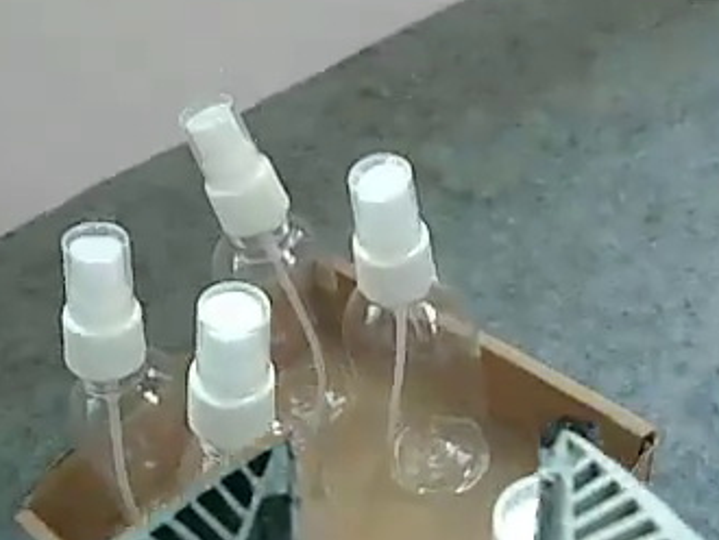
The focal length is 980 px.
<question>For this photo, is point (221, 68) or point (476, 264) closer to the camera? Tell me briefly.</question>
<answer>Point (476, 264) is the nearer one.</answer>
<question>How far does the camera sit from point (646, 72)? Tell me briefly.</question>
<answer>Depth: 50.8 centimeters.</answer>
<question>When you look at this photo, can you tell me which of the two, point (295, 281) or point (68, 227), is positioned farther away from the camera that took it? Tell me briefly.</question>
<answer>Looks like point (68, 227).</answer>
<question>Of point (443, 242) and point (443, 536), which has the smaller depth? Tell me briefly.</question>
<answer>Point (443, 536) sits closer.</answer>
<question>Work out how far point (476, 264) is from point (443, 536). Tell me briefly.</question>
<answer>It comes to 13.4 centimeters.</answer>
